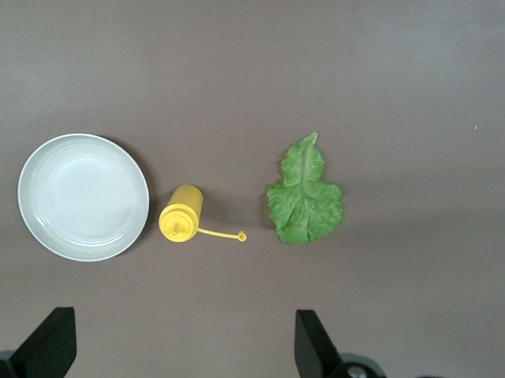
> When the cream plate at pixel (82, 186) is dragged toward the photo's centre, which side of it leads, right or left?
Right.
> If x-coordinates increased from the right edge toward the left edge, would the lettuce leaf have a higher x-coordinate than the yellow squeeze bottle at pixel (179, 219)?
No.
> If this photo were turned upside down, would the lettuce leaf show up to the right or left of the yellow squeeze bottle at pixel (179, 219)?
Left.
